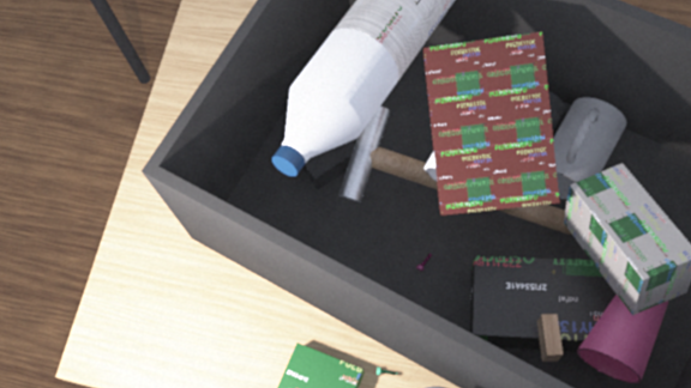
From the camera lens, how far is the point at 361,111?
890 mm

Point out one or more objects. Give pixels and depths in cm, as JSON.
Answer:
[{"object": "box", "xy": [533, 296], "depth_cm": 98.0}, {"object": "mug", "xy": [586, 140], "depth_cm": 103.8}]

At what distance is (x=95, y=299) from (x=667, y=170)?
727 mm

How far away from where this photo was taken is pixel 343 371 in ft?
3.279

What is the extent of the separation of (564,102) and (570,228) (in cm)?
22.4

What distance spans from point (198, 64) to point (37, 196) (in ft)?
2.856

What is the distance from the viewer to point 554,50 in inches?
41.13

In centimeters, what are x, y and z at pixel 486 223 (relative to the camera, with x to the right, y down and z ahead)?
(17.2, 3.7, 108.0)

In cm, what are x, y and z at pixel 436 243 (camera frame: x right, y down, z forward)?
(11.1, 6.1, 107.5)

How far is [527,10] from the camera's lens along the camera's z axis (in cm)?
100.4

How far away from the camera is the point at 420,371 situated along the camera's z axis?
3.348 feet

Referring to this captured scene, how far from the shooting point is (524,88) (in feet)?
3.019

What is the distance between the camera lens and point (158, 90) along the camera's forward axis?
1.191 metres

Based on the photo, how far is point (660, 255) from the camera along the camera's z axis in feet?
2.839

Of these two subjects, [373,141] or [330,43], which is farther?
[373,141]

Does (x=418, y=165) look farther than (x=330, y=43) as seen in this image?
Yes

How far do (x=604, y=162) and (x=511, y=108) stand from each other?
19.1 cm
